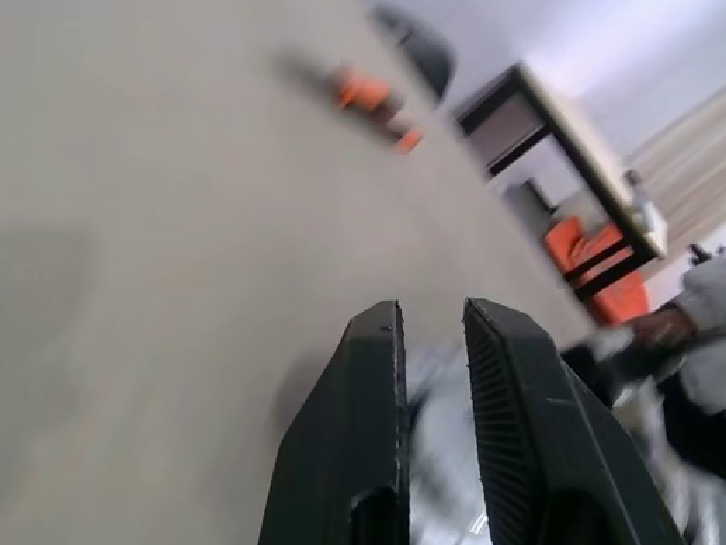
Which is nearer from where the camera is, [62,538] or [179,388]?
[62,538]

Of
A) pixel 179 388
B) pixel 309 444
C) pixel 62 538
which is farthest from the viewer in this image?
pixel 179 388

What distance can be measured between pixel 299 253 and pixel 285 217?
0.86 inches

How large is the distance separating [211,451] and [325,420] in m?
0.119

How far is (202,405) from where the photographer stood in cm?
18.0

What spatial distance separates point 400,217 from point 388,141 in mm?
86

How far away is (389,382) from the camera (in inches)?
2.79

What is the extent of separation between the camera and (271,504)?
62 mm

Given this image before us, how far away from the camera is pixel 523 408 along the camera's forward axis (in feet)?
0.219

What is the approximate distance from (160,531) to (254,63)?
275mm

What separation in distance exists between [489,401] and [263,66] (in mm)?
313

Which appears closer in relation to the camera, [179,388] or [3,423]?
[3,423]

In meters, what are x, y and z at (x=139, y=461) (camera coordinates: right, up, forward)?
(-0.062, -0.053, 0.155)

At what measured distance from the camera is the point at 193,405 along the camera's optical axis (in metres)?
0.178

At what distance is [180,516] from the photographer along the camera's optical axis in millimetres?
154

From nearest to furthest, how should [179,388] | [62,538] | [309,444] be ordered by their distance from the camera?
[309,444], [62,538], [179,388]

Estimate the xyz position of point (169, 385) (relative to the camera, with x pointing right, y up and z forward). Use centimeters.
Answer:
(-6.1, -3.6, 17.6)

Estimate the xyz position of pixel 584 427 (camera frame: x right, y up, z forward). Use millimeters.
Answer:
(26, -18, 64)

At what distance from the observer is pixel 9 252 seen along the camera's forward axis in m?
0.162

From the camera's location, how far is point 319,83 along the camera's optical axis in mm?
394

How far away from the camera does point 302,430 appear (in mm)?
69

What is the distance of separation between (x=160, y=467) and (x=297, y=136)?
0.221 m
